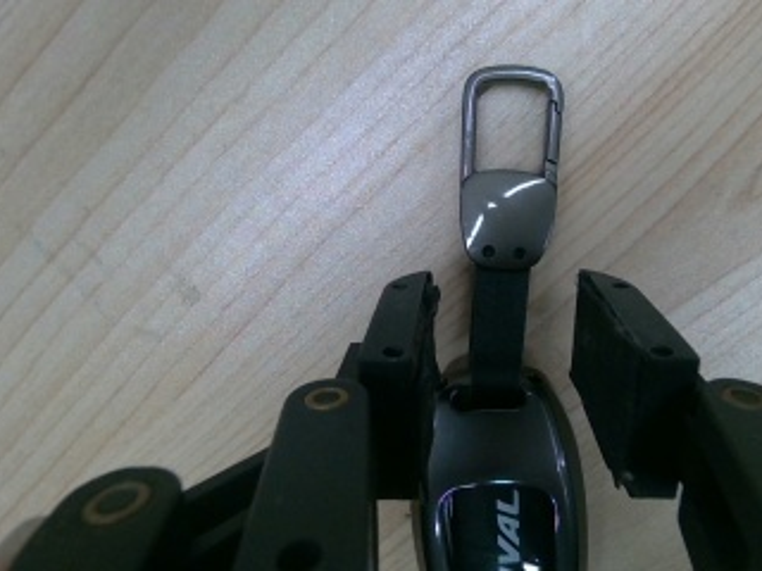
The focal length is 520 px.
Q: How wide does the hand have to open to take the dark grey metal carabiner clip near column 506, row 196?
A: Roughly 0.021 m.
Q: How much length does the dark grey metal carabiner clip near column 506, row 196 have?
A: 0.043 m end to end.
